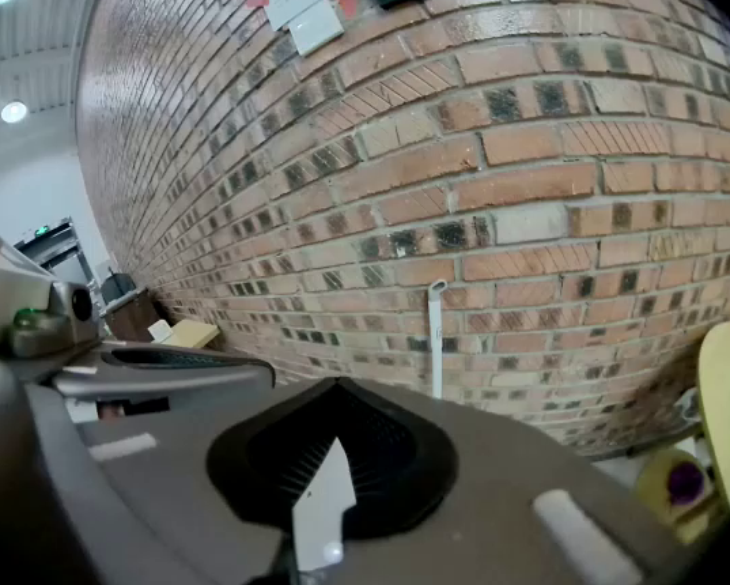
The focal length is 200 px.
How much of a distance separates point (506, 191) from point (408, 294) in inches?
9.73

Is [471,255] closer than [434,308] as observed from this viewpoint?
Yes

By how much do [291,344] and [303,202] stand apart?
48.1 cm

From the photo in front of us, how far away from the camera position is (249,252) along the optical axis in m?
0.515

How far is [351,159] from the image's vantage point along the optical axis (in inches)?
12.00

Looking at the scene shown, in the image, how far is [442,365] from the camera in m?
0.469

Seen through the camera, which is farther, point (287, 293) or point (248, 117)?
point (287, 293)

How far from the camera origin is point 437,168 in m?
0.273

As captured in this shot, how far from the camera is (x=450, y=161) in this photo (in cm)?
26.0

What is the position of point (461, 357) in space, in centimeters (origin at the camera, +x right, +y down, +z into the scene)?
(21.8, 14.6, 43.9)

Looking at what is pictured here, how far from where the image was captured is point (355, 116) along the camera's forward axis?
264 millimetres

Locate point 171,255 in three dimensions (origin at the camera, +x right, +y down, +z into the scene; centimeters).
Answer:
(-94.4, -17.1, 75.0)

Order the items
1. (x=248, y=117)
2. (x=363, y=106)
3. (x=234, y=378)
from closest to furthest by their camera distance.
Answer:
1. (x=234, y=378)
2. (x=363, y=106)
3. (x=248, y=117)

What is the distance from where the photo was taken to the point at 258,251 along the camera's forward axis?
498 mm

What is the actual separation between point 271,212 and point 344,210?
0.190 metres

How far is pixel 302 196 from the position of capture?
1.225ft

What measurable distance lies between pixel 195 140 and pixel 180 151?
4.43 inches

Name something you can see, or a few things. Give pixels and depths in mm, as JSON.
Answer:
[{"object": "handle", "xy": [437, 335], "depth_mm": 408}]
